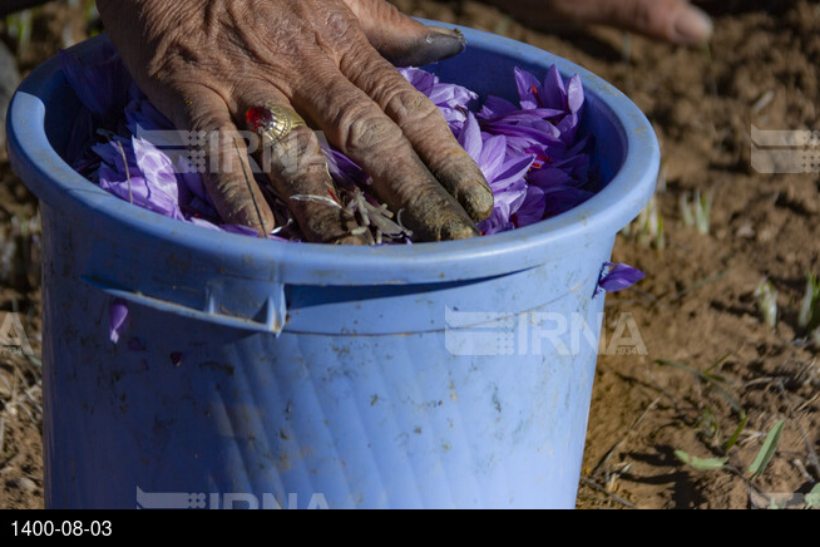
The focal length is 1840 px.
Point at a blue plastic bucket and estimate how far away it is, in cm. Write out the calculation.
Pixel: (319, 336)
Edge pixels: (43, 351), (599, 316)
Size in pixels = sqrt((599 - 43)**2 + (351 - 316)**2) = 557 px
Real size ~ 18.6 cm
Depth = focal length * real size / size in pixels = 1840 * 18.6 / 557 = 61.4 cm
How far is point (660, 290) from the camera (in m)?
0.89
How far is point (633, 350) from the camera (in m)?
0.85
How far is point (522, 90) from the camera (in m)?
0.70
